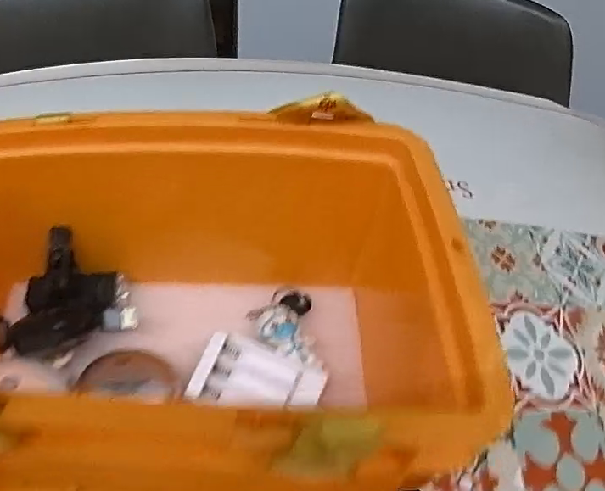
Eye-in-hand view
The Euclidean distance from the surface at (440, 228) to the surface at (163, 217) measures 0.170 m.
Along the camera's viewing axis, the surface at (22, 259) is 0.330 m out.
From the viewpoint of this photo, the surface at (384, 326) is 0.306 m away.
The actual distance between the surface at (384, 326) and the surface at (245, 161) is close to 0.124 m.
